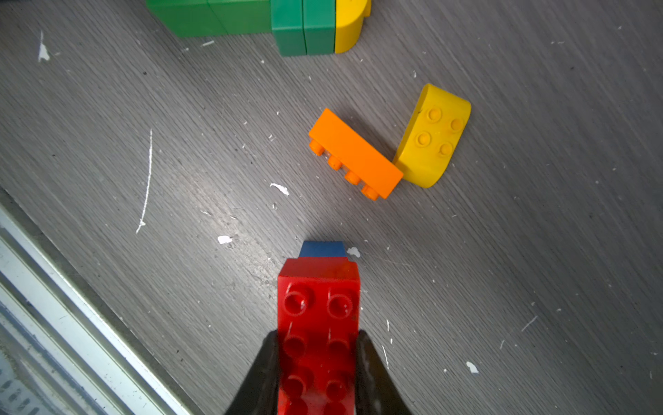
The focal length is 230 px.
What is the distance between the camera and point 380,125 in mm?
172

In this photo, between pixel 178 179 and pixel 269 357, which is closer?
pixel 269 357

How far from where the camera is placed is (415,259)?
18.2 centimetres

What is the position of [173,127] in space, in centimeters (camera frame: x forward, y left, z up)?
(17.8, 11.2, 5.9)

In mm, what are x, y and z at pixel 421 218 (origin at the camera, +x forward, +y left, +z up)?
(179, -78, -7)

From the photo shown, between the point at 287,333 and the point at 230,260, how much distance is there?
0.12m

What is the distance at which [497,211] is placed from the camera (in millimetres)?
176

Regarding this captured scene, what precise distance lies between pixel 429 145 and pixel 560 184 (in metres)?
0.11

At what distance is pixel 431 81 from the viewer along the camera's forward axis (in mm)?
168

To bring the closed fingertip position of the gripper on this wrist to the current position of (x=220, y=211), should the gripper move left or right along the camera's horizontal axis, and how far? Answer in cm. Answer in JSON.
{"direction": "left", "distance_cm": 7.9}

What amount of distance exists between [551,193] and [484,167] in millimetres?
53

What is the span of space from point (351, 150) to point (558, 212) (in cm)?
16.8

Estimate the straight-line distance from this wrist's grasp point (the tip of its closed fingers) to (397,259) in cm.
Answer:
10.7

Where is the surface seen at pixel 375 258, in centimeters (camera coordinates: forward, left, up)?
(18.3, -4.4, -3.6)

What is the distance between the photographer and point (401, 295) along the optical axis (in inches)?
7.32

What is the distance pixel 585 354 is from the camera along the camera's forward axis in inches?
7.33

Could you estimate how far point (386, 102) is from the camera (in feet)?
0.56

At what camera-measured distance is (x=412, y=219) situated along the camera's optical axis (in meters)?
0.18

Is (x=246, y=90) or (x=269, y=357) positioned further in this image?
(x=246, y=90)

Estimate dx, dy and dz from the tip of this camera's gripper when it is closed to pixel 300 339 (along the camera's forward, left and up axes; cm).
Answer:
(-1.6, 0.7, 0.9)

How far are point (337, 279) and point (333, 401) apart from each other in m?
0.04

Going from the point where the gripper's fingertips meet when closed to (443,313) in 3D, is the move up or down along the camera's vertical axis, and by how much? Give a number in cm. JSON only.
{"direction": "down", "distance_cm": 2.7}

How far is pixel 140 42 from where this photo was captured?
17.2cm

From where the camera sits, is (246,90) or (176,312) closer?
(246,90)

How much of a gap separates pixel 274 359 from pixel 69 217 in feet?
0.74
